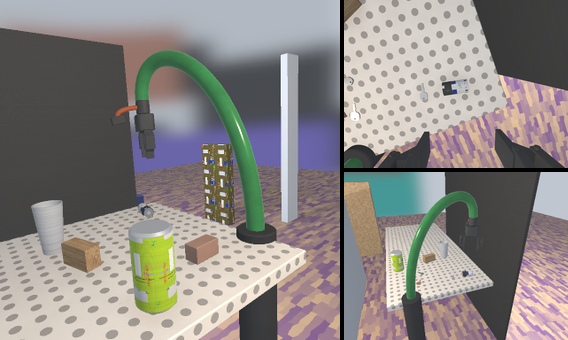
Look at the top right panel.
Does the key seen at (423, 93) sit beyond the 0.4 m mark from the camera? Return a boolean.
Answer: False
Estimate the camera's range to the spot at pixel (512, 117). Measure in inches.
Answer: 38.3 in.
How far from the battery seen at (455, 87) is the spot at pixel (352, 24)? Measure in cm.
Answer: 28.2 cm.
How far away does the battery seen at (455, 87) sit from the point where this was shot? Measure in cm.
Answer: 25.6 cm.
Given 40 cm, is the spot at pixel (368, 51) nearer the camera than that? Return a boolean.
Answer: True
